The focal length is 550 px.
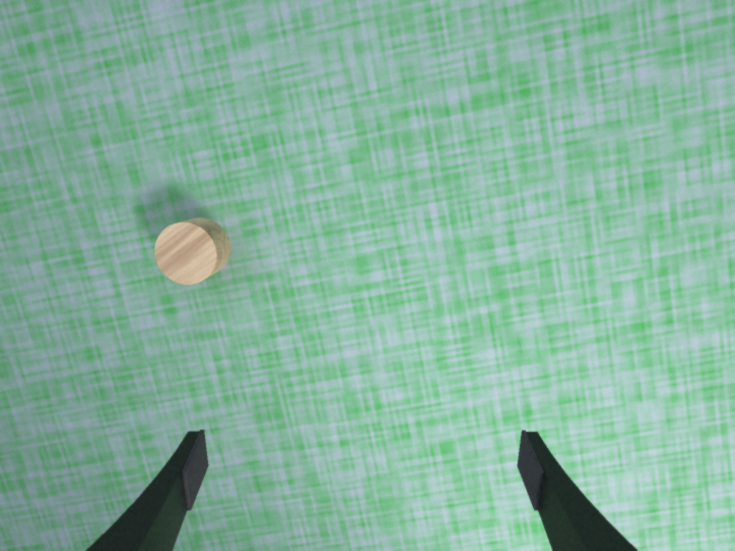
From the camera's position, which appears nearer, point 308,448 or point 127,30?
point 127,30

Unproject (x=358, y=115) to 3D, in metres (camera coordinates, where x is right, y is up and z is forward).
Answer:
(-0.005, 0.093, 0.317)

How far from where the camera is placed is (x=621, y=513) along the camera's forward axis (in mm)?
357

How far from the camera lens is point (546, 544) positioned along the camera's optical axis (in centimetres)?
36.5

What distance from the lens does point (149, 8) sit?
12.29 inches

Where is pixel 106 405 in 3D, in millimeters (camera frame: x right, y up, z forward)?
(-173, -86, 362)

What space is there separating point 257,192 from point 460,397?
180mm

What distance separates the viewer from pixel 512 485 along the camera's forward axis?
0.36 m

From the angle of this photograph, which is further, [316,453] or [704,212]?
[316,453]

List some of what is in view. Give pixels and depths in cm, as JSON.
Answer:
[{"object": "cylinder", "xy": [192, 250], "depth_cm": 31.0}]

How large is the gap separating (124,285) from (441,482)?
0.24 m

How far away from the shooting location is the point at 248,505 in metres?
0.37

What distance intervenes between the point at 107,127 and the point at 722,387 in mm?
406

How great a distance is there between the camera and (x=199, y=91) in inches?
12.58

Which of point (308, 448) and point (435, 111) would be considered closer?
point (435, 111)

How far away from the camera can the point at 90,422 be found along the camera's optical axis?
0.37m

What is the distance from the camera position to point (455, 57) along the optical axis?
308mm

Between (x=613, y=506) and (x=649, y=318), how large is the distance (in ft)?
0.42
